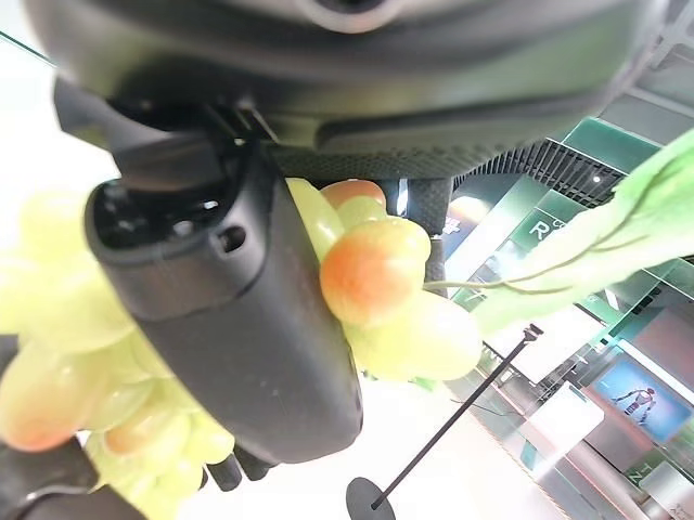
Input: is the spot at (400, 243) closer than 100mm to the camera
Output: yes
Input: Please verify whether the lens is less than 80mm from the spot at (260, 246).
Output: yes
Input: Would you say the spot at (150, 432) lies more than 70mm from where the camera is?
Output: yes
